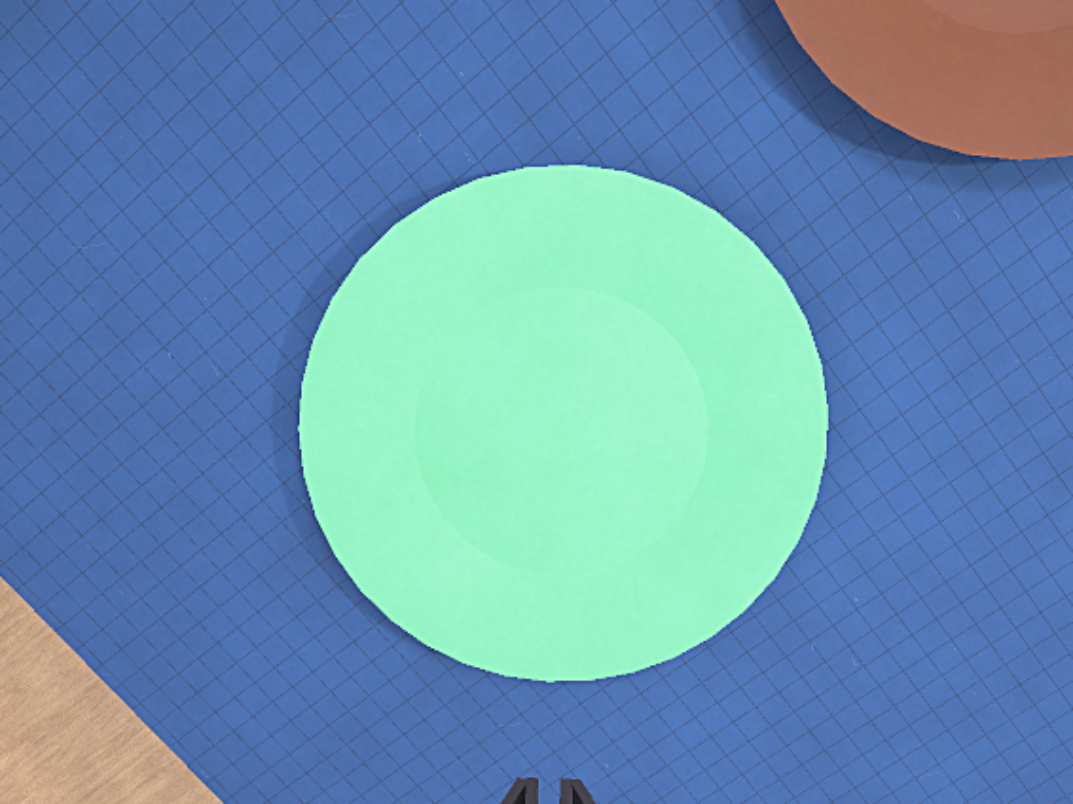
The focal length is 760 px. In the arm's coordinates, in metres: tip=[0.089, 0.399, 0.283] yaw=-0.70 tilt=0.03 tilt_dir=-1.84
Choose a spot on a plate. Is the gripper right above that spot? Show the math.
Plate: pixel (563, 423)
Going straight down, the gripper lands at: (546, 437)
Offset right in the image: about 0.009 m
Offset up in the image: about 0.008 m
Image right, in the arm's axes = (cos(yaw), sin(yaw)) = (cos(-0.70), sin(-0.70)) = (0.765, -0.644)
Image up, in the arm's axes = (-sin(yaw), cos(yaw)) = (0.644, 0.765)
Move = offset right * image right + offset up * image up = 0.009 * (0.765, -0.644) + 0.008 * (0.644, 0.765) = (0.012, 0.000) m
Target = tip + move = (0.089, 0.399) + (0.012, 0.000) = (0.101, 0.399) m
Length of the move = sqrt(0.012^2 + 0.000^2) = 0.012 m
Lined up (within 0.02 m)? 0.012 < 0.02, so yes
